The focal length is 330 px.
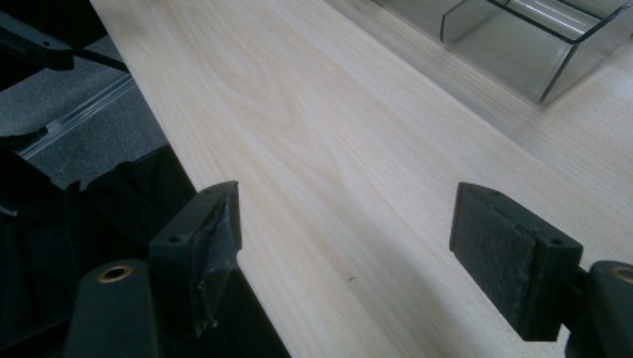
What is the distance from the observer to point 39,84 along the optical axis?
1.40 metres

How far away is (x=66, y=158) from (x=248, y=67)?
1.30 meters

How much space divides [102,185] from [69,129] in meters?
1.19

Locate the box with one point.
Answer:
[538,45]

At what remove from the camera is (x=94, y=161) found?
3.723 ft

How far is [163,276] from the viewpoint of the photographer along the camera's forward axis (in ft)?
0.21

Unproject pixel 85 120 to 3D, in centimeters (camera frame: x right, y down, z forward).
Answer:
(-88.6, -22.6, 124.1)

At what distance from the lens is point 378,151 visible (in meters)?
0.16

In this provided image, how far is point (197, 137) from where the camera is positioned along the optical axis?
0.640ft

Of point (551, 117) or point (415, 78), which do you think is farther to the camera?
point (415, 78)

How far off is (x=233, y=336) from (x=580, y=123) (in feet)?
0.73

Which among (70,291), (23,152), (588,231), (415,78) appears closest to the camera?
(588,231)

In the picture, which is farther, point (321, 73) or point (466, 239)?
point (321, 73)

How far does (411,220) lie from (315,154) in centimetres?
5.9

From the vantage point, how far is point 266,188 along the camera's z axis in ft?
0.56

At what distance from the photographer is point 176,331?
67 millimetres

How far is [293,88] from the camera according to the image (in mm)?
196

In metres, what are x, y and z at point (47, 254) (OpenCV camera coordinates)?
(-0.222, 0.063, 0.266)
